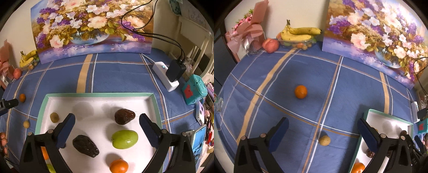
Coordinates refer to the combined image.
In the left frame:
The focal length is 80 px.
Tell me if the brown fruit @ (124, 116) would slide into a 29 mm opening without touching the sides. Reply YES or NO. NO
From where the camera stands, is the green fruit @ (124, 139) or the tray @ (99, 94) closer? the green fruit
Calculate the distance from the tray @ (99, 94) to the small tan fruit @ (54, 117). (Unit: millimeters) 125 mm
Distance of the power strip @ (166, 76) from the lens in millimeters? 210 mm
